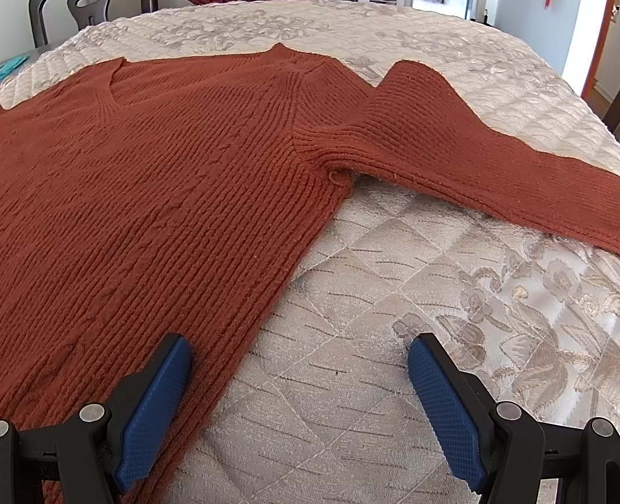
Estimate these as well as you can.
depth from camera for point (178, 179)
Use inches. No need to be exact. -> About 7 in.
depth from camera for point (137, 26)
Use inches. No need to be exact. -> About 18 in.
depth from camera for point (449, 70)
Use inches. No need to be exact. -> About 11 in.
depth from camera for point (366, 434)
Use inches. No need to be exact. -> About 4 in.
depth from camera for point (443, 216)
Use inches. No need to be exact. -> About 6 in.
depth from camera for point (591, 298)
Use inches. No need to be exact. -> About 5 in.
